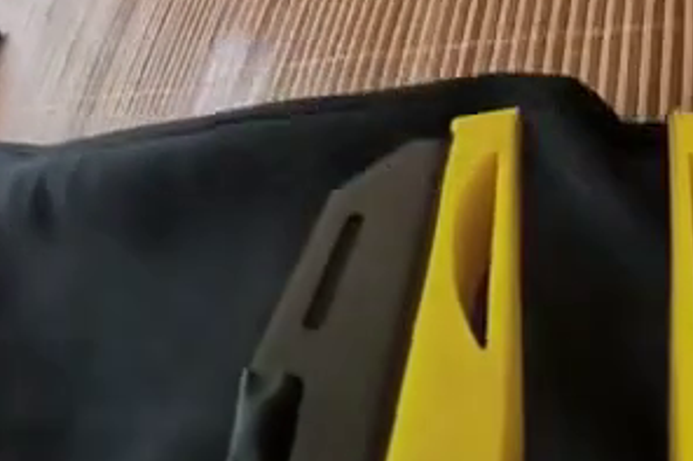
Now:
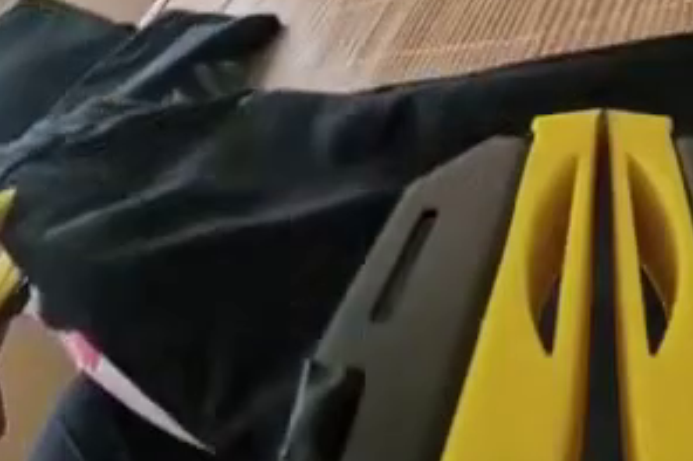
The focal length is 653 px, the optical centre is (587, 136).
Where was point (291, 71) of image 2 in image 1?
[12, 104]
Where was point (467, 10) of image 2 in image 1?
[157, 37]
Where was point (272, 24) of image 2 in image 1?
out of view
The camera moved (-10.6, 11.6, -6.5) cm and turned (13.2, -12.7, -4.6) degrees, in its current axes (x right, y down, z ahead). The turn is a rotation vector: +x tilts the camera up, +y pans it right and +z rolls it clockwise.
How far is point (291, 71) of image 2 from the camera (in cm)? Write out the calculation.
Same point in image 1: (12, 104)
Lens distortion: too large to triangulate
Estimated depth ≈ 63.3 cm
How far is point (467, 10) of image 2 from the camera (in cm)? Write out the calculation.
Same point in image 1: (157, 37)
Lens distortion: too large to triangulate
Estimated depth ≈ 53.9 cm
